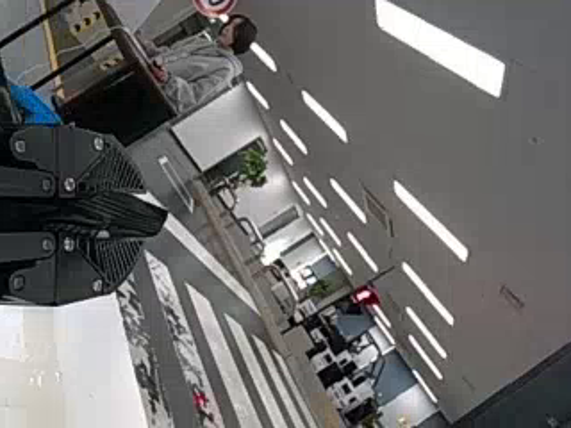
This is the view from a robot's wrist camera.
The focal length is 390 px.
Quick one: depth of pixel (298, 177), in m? Around 8.539 m
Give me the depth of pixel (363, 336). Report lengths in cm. Around 997.9 cm
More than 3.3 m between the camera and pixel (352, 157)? Yes
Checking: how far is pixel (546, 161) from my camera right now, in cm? Around 249.5 cm
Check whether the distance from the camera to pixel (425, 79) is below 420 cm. Yes
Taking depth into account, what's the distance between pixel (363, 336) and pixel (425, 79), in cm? Around 805.7 cm
